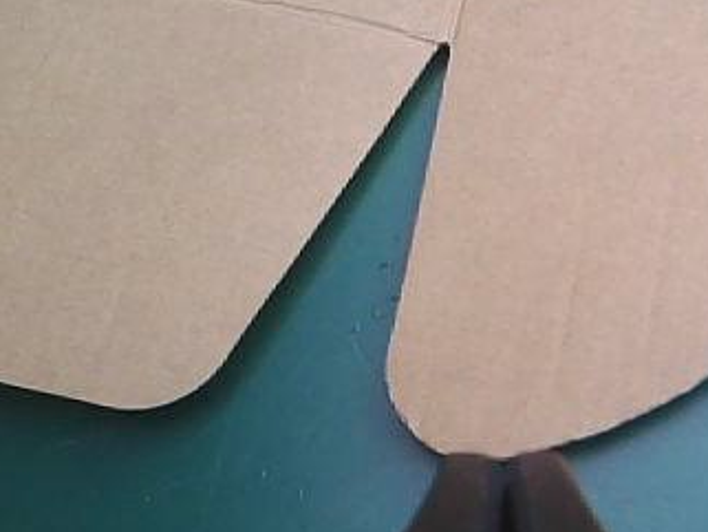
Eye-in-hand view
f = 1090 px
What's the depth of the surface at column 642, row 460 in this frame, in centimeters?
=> about 18.1 cm
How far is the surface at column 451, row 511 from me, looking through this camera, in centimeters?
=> about 10.2 cm
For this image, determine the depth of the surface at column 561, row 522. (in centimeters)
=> about 9.9 cm
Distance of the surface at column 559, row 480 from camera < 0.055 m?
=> no
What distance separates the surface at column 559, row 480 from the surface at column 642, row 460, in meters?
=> about 0.079 m
